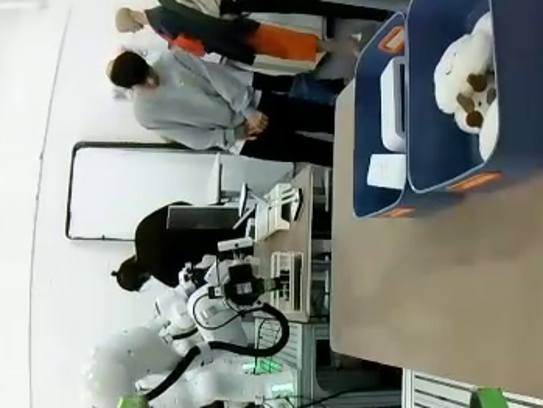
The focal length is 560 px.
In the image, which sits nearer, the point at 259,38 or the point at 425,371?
the point at 425,371

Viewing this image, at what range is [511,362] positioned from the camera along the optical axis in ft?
1.899

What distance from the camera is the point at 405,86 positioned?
0.779m

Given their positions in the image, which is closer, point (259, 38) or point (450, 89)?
point (450, 89)

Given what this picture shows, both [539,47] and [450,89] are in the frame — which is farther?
[450,89]

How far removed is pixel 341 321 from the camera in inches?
46.39

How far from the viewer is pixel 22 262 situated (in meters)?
5.269

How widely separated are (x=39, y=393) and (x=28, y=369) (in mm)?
251

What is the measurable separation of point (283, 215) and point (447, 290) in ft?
5.641

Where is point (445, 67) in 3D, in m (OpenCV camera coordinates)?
(0.197, -0.160, 0.616)

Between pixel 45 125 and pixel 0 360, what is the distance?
239.8 cm

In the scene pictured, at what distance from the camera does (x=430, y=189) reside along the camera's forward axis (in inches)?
24.73

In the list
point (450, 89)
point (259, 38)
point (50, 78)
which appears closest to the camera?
point (450, 89)

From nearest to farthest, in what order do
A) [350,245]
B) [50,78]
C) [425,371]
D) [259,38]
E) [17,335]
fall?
[425,371] → [350,245] → [259,38] → [17,335] → [50,78]

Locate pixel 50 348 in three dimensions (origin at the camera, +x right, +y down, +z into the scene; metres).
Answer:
(-2.222, 1.367, 5.185)

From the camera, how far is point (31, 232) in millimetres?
5345

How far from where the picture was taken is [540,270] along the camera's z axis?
548mm

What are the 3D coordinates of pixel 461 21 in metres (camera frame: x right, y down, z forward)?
(0.253, -0.256, 0.717)

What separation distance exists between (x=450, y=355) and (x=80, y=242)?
522.8 cm

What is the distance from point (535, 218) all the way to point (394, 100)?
0.291 meters

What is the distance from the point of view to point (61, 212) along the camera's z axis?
546.8 centimetres

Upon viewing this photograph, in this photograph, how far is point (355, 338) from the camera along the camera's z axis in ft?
3.554

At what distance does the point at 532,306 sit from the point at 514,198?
5.11 inches
